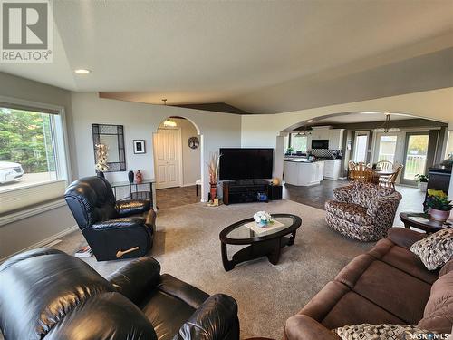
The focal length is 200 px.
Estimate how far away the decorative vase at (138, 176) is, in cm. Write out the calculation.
Opposite edges: (138, 170), (139, 184)
Actual size ≈ 29.0 cm
Size in the image = √((139 − 138)² + (184 − 170)²) = 14 px
Depth = focal length × actual size ÷ size in the image = 200 × 29.0 ÷ 14 = 414.3 cm
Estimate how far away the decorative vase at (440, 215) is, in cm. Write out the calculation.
Opposite edges: (427, 213), (449, 216)
Actual size ≈ 27.2 cm
Size in the image = √((449 − 427)² + (216 − 213)²) = 22 px
Depth = focal length × actual size ÷ size in the image = 200 × 27.2 ÷ 22 = 247.3 cm
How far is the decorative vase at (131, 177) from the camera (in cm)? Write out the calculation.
Opposite edges: (131, 170), (131, 183)
Actual size ≈ 27.2 cm
Size in the image = 183 − 170 = 13 px
Depth = focal length × actual size ÷ size in the image = 200 × 27.2 ÷ 13 = 418.5 cm
